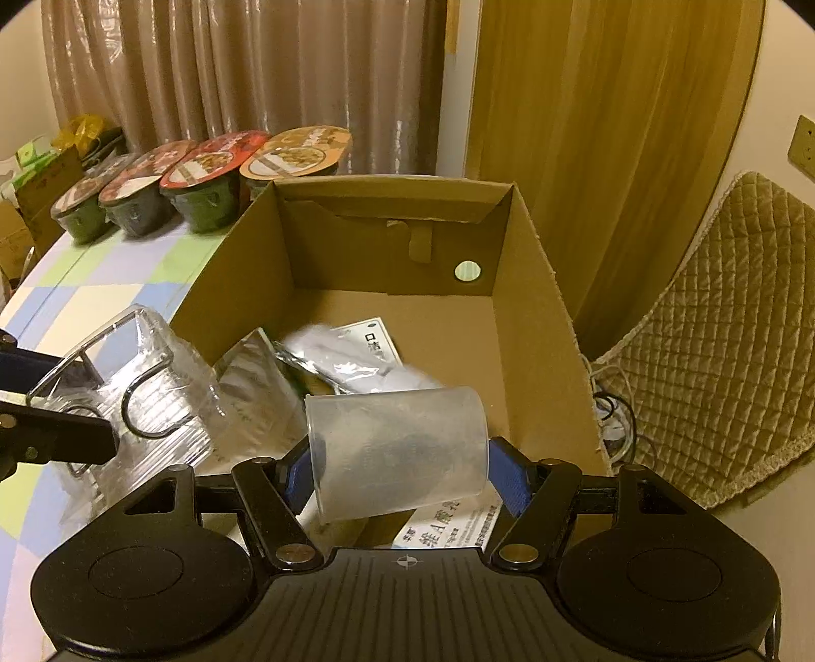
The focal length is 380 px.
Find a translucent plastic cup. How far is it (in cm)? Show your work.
Position in the image: (398, 448)
Endpoints: (393, 392), (406, 510)
Apparent span = √((406 - 393)² + (510 - 392)²) = 119 px
Real span ≈ 4.6 cm
Depth = focal length × real span / apparent span = 380 × 4.6 / 119 = 14.7 cm
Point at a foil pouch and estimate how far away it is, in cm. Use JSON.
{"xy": [255, 377], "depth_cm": 22.7}
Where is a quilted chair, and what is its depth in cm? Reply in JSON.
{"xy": [724, 331], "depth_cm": 45.6}
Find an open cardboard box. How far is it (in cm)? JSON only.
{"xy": [540, 306], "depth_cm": 22.8}
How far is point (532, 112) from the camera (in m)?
0.48
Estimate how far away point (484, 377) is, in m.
0.33
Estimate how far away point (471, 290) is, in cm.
38.2
